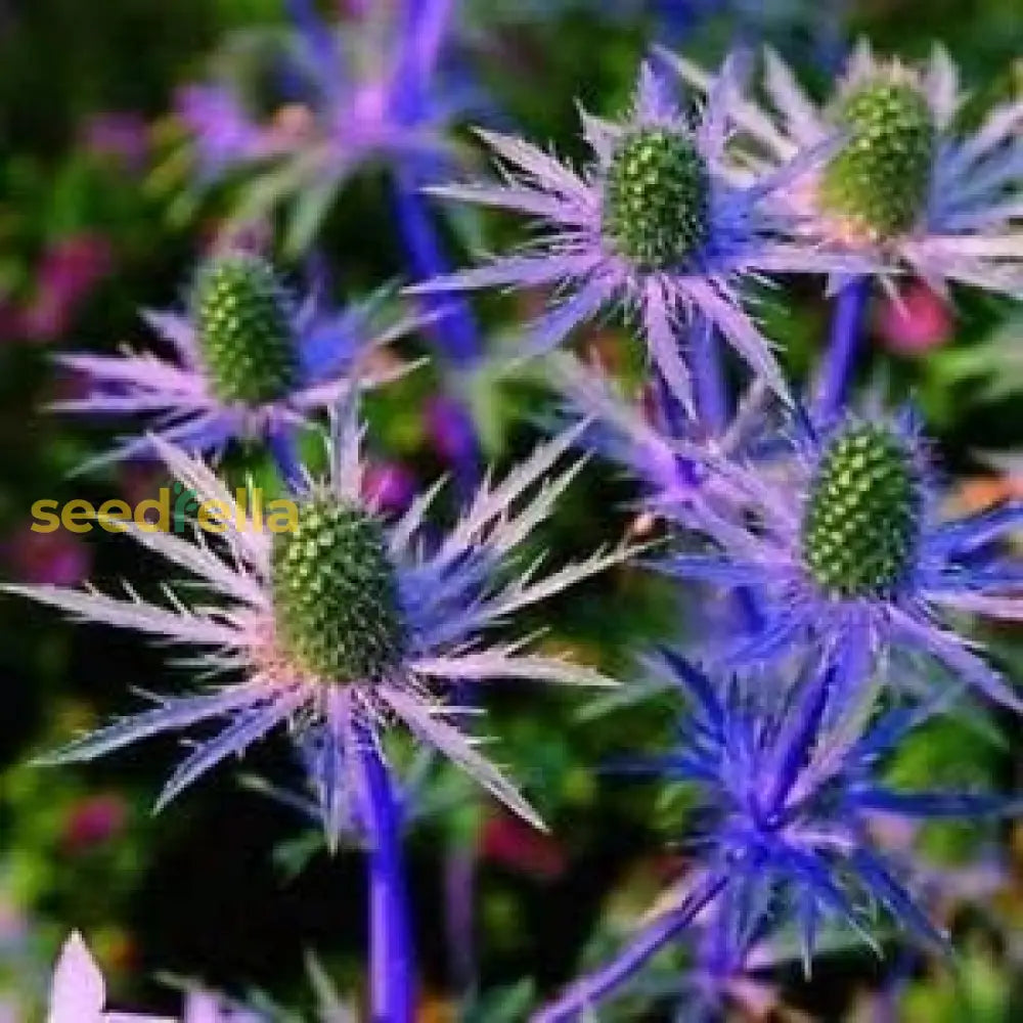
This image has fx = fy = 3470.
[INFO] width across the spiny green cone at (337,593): 0.7 in
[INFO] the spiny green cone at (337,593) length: 1.0 in
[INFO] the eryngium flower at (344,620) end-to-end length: 3.3 in
